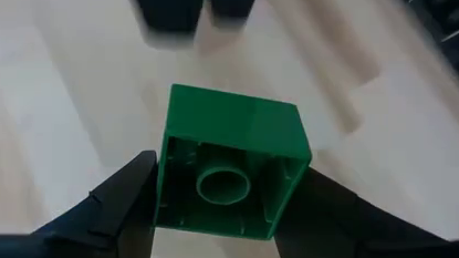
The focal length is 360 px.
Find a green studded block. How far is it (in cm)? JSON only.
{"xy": [231, 158], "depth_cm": 8.1}
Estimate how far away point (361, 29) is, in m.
0.29
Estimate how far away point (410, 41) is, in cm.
28.9
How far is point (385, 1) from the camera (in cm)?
29.8
